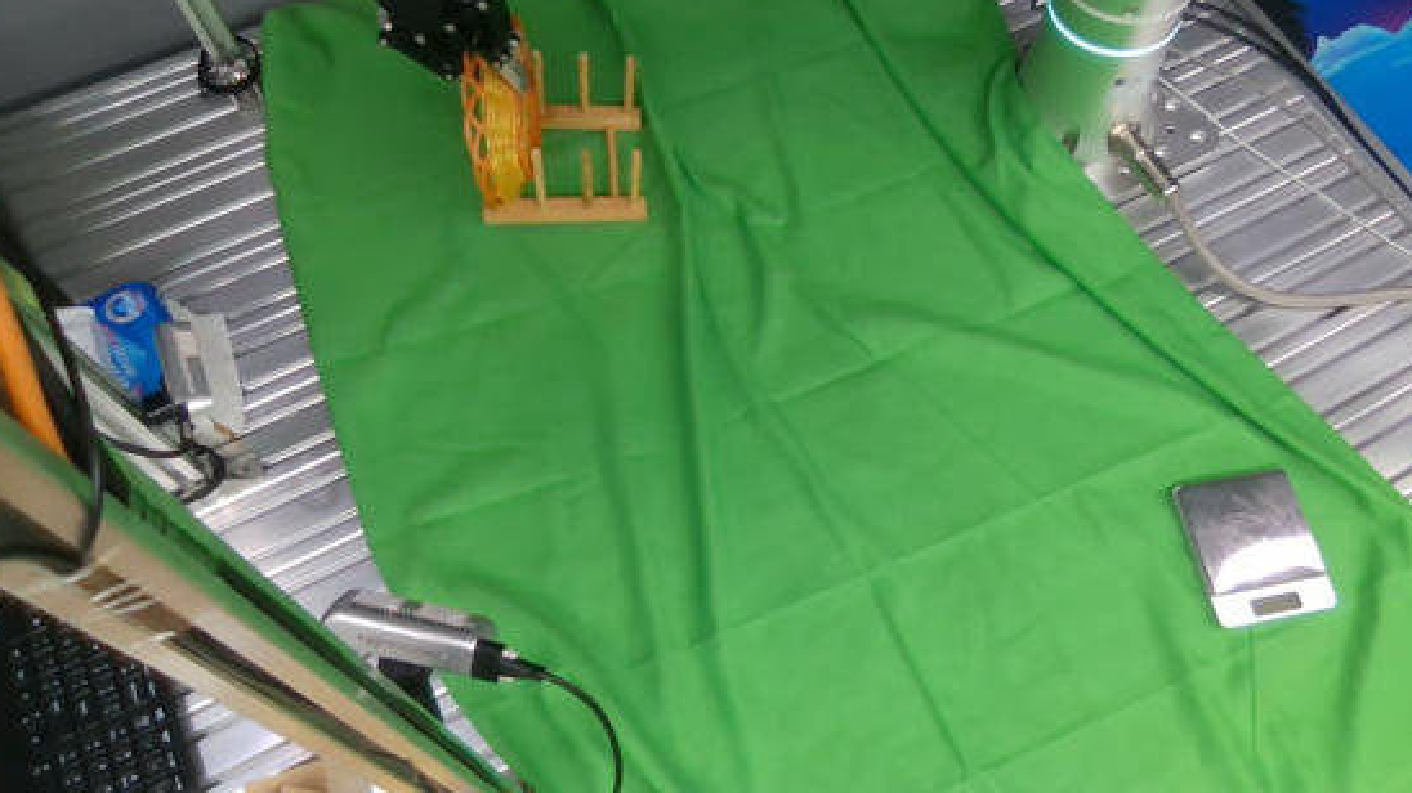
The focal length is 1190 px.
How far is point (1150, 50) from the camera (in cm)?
108.3
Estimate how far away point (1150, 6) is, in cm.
102.6
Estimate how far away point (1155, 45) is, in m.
1.081
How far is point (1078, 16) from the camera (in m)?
1.061
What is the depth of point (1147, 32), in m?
1.058
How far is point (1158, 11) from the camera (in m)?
1.035
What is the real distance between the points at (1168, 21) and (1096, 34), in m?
0.064
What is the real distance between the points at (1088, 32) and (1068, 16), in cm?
2.4
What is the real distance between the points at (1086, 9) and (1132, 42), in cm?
5.5
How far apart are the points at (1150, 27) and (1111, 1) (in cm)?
5.1
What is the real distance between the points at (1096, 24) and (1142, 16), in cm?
4.0
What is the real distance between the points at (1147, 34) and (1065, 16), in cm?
7.5
